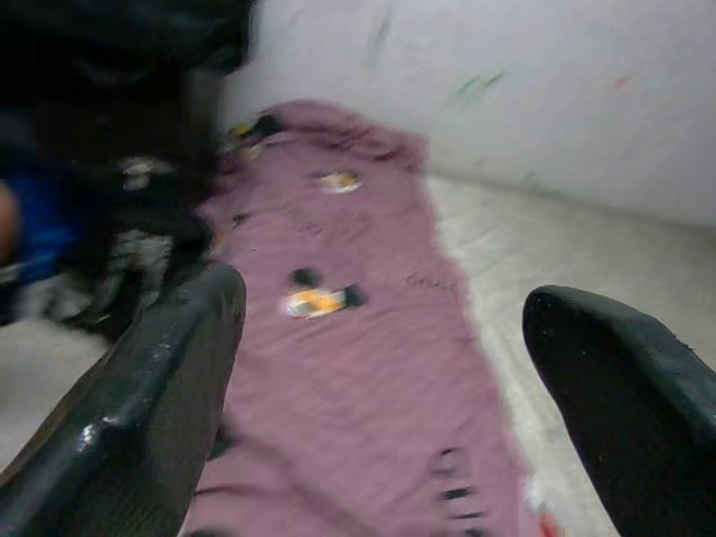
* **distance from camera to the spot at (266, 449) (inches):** 18.8
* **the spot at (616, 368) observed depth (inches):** 2.8
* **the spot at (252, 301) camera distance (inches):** 27.2
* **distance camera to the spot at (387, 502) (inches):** 18.3
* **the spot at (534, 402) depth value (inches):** 26.2
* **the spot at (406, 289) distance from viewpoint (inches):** 31.6
